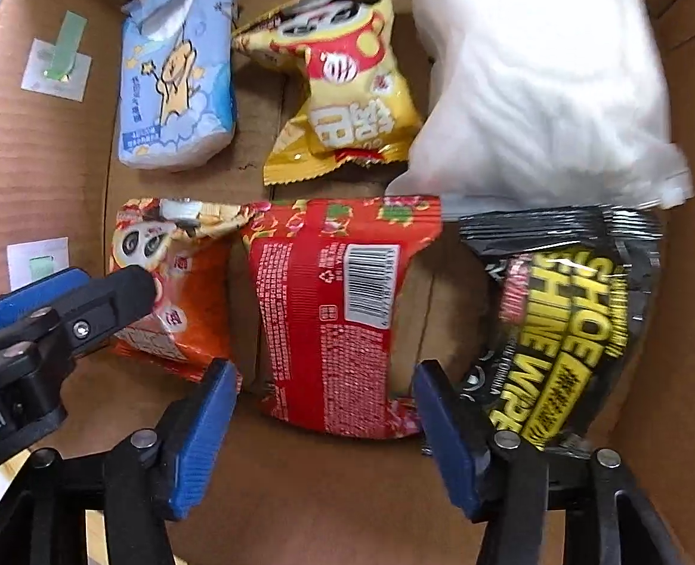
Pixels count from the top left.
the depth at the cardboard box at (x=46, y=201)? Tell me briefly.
144 mm or so.
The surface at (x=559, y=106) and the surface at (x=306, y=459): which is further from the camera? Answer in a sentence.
The more distant is the surface at (x=306, y=459).
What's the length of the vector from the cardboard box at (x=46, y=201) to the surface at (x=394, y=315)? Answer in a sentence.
I get 187 mm.
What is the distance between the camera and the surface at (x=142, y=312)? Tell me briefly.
111 mm, roughly.
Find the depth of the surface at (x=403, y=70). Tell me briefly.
Depth: 134 mm.
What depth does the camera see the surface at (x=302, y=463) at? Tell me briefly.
Depth: 139 mm.
